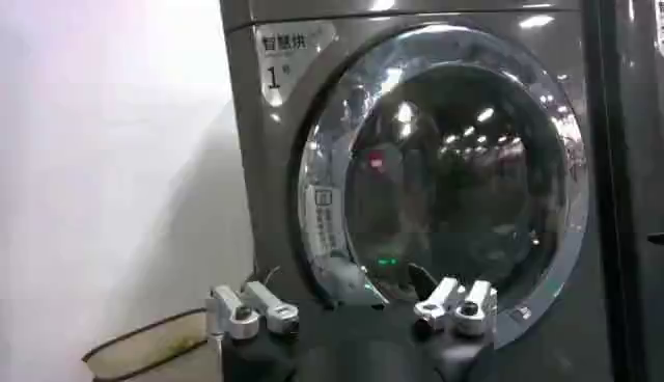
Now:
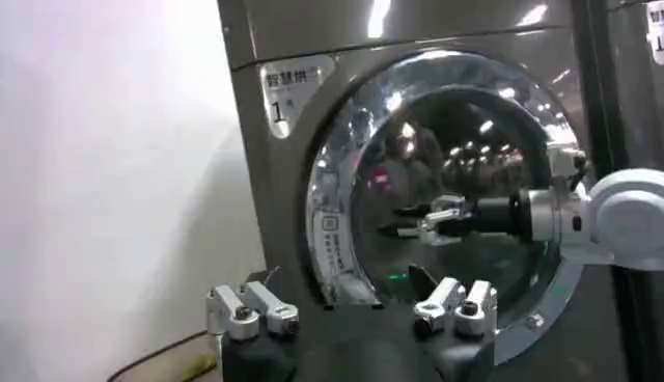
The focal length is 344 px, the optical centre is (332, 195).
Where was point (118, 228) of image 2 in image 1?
[101, 203]
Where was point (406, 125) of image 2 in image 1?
[404, 103]
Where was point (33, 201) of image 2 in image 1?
[11, 169]
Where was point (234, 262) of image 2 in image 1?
[221, 243]
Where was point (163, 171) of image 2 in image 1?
[151, 146]
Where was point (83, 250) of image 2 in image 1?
[63, 223]
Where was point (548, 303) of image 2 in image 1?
[536, 297]
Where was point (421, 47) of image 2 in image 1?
[426, 20]
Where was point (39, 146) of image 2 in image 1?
[20, 112]
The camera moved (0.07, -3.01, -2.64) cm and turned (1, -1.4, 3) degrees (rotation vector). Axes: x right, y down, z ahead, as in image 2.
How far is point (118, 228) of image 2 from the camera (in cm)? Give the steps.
Match in image 1: (101, 203)
Lens distortion: small
Without the rotation = (101, 203) rotated by (-1, 1.4, -3) degrees = (114, 221)
Shift in y = 221 − 228 = -7 px, too small to triangulate
Estimated depth ≈ 121.1 cm
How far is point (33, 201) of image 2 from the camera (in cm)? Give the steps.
Match in image 1: (11, 169)
Lens distortion: small
Without the rotation = (11, 169) rotated by (-1, 1.4, -3) degrees = (26, 192)
Shift in y = 192 − 201 = -9 px, too small to triangulate
Estimated depth ≈ 115.0 cm
